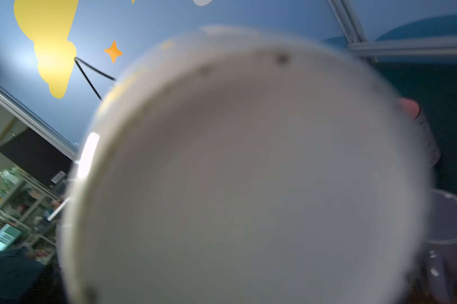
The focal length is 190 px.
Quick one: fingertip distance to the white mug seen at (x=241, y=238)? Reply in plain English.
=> Straight-line range from the fingertips to the white mug seen at (x=241, y=238): 53 mm.
